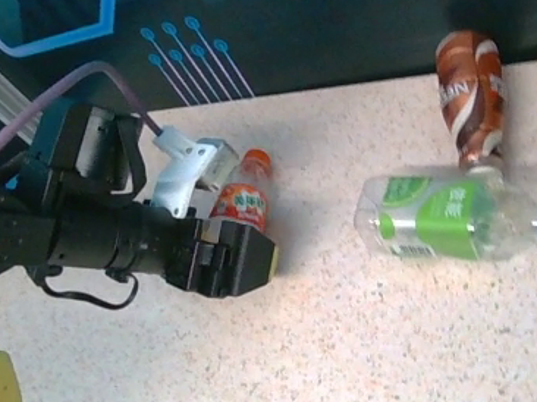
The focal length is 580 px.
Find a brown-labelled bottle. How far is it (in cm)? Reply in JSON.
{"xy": [470, 94], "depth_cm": 50.0}
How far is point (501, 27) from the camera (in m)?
0.558
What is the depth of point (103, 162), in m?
0.416
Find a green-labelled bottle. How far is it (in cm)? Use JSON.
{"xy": [451, 216], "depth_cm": 43.0}
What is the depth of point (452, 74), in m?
0.520
